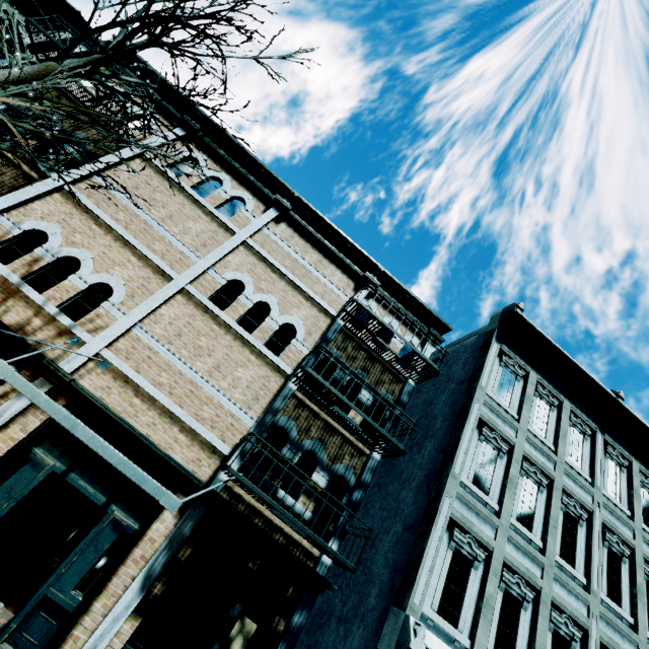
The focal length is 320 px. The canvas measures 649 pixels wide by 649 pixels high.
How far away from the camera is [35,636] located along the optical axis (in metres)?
5.36

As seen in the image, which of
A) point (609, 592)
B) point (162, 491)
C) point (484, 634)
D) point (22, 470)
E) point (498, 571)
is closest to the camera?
point (162, 491)

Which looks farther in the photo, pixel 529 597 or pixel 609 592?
pixel 609 592

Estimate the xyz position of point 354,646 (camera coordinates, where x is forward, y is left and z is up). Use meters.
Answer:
(7.14, -0.66, -7.08)

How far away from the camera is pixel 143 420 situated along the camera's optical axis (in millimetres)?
7066

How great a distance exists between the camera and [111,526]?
247 inches

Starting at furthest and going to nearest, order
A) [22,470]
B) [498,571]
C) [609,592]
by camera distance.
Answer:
[609,592], [498,571], [22,470]

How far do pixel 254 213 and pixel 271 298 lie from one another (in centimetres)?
320

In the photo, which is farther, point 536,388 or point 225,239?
point 536,388

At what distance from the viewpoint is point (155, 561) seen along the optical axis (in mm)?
6078

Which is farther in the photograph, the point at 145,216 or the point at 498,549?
the point at 145,216

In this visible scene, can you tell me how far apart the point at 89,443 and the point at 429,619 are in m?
7.52

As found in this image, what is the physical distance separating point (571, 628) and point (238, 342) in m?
10.9

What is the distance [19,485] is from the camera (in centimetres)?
600

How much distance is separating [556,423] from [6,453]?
48.3 feet

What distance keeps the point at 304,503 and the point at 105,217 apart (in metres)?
8.85

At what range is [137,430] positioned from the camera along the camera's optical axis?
6.77 m

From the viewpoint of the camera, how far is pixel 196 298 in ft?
28.5

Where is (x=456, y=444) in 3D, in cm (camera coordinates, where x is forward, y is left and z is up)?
(892, -364, -330)

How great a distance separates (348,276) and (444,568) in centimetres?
843

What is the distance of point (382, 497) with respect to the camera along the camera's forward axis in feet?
33.6

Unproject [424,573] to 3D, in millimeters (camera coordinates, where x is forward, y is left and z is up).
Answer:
(7055, -2172, -5412)

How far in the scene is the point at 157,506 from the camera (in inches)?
264
